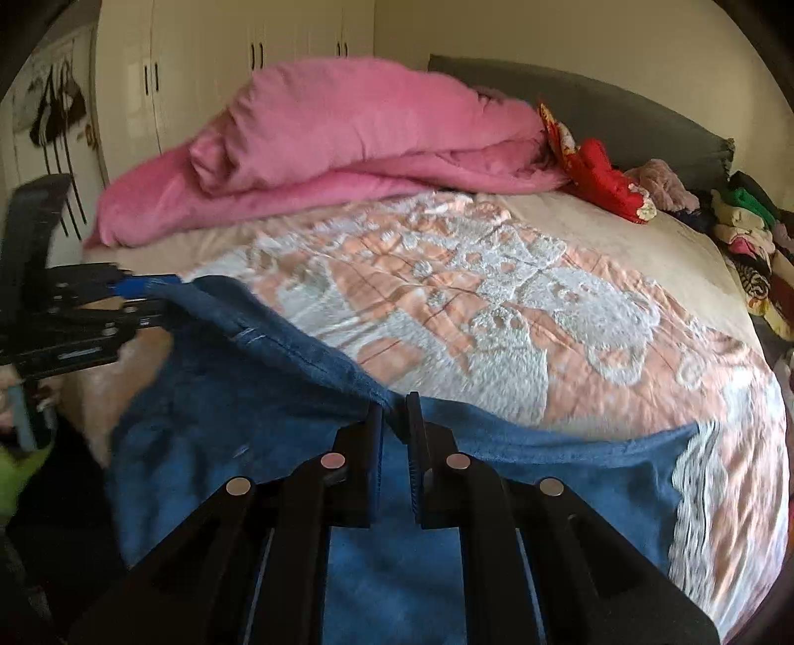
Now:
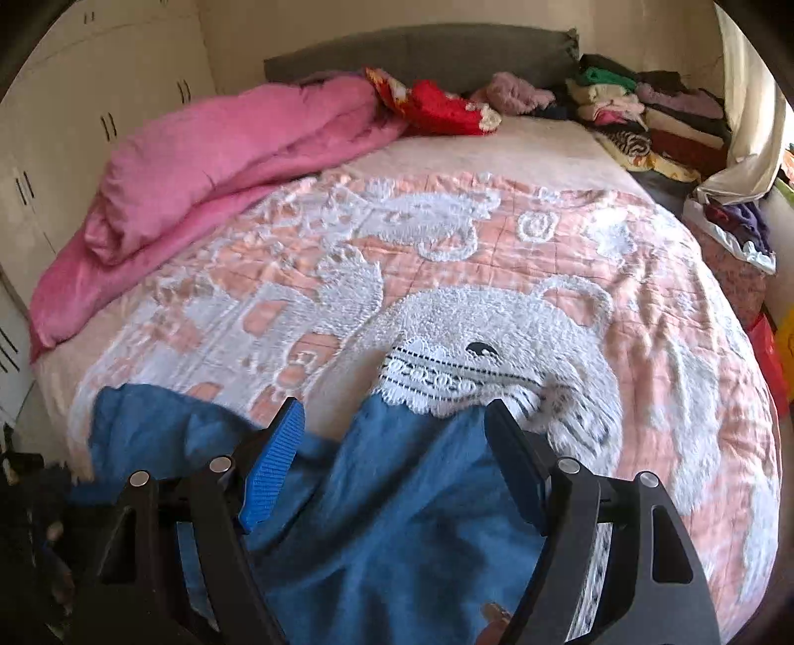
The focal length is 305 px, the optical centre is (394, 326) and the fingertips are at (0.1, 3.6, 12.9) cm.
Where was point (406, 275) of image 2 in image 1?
[573, 383]
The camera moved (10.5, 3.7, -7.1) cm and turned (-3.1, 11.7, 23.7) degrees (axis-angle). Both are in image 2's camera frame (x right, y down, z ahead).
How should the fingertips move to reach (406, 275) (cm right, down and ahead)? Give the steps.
In image 1: (573, 383)
Lens distortion: too large to triangulate
Depth by eye ≈ 34.2 cm
Right of the camera = (x - centre x) * depth / focal length = (406 - 394) * 34.2 / 305 = 1.3 cm
Down from the camera = (y - centre y) * depth / focal length = (275 - 326) * 34.2 / 305 = -5.7 cm
Offset = (right, down, depth) - fingertips = (1.3, -5.7, 34.2) - (0.1, 3.6, 12.9) = (1.2, -9.3, 21.3) cm
Between the fingers? no
